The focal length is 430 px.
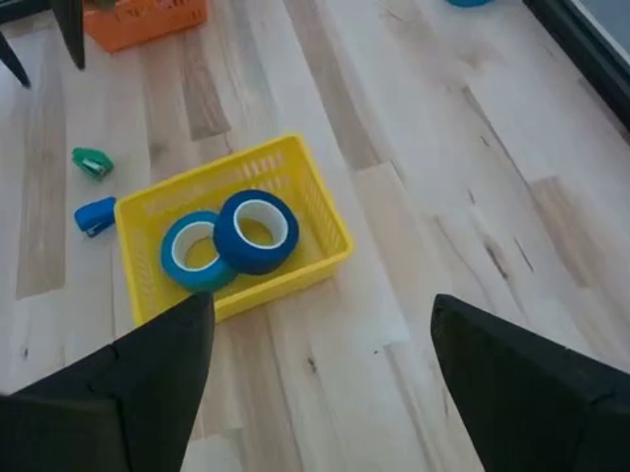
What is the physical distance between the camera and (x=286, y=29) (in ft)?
1.521

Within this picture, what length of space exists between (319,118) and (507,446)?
35.9cm

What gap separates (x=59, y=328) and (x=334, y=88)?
0.328m

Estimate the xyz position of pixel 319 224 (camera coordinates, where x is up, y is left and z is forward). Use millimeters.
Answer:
(9, -3, 332)

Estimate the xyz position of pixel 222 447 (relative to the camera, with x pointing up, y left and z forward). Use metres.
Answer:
(-0.145, 0.064, 0.286)

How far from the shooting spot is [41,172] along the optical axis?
40.8 centimetres

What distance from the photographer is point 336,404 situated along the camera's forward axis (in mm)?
292

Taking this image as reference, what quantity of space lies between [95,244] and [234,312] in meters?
0.152

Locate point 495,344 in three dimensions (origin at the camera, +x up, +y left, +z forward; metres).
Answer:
(-0.020, -0.033, 0.081)

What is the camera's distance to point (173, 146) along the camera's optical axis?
0.407 m

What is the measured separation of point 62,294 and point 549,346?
1.224 feet

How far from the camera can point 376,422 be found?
286 millimetres

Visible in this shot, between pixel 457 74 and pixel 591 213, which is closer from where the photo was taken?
pixel 591 213

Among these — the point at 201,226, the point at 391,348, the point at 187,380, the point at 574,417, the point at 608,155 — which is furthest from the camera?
the point at 608,155

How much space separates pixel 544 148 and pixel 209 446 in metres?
0.350

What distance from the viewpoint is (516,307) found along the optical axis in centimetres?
31.2

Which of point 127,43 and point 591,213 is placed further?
point 127,43

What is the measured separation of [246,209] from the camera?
1.050 feet

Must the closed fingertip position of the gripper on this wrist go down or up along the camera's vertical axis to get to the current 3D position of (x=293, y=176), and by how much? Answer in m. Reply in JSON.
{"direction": "up", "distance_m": 0.068}

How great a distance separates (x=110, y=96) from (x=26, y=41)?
0.583 ft

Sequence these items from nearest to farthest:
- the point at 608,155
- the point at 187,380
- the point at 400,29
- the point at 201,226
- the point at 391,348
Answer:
the point at 187,380
the point at 391,348
the point at 201,226
the point at 608,155
the point at 400,29

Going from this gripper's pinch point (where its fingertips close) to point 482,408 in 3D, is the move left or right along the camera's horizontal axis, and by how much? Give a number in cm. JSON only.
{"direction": "right", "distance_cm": 3.1}

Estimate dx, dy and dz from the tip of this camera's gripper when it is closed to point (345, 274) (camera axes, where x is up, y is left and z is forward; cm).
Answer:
(-1.1, -2.1, 22.4)

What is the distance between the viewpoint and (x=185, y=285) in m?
0.316

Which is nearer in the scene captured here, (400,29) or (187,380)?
(187,380)

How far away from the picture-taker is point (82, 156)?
38.8 centimetres

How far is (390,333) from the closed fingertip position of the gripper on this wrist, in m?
0.214
